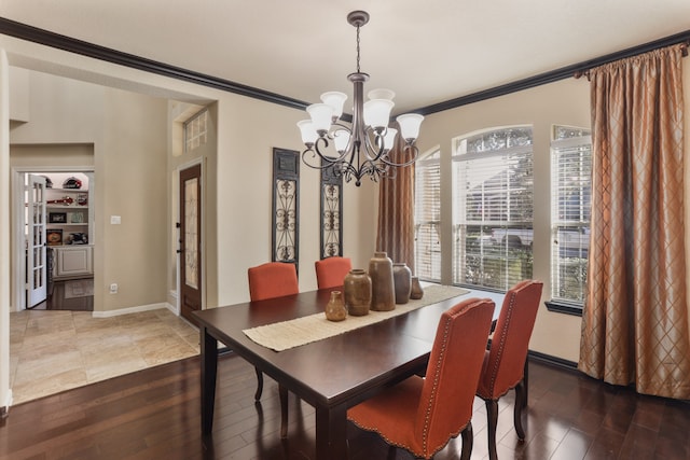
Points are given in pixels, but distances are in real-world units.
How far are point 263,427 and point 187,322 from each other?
261 cm

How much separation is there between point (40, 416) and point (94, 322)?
2336 mm

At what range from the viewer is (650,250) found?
2502mm

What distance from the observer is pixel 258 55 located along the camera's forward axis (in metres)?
2.79

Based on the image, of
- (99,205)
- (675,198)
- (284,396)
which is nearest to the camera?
(284,396)

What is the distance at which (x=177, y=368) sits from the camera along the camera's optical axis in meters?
3.00

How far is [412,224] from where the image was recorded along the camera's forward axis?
13.6ft

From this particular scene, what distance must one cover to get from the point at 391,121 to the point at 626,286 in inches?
120

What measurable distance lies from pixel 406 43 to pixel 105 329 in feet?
14.8

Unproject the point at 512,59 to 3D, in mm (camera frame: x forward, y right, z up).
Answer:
(2824, 1407, 1430)

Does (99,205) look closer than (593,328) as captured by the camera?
No

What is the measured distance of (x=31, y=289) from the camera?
4969mm

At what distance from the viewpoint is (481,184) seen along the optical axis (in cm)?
367

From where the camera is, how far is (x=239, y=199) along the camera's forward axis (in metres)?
3.49

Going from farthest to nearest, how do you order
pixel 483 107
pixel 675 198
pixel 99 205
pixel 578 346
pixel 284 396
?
1. pixel 99 205
2. pixel 483 107
3. pixel 578 346
4. pixel 675 198
5. pixel 284 396

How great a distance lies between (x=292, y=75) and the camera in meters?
3.18

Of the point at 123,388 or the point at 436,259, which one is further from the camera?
the point at 436,259

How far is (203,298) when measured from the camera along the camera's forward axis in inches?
144

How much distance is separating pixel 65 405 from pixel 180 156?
310cm

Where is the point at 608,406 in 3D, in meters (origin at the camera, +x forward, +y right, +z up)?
(2.39, 1.87, -1.26)

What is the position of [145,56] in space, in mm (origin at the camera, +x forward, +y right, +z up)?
(2791, -1659, 1440)

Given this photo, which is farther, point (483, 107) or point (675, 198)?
point (483, 107)

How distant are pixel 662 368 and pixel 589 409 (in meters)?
0.64
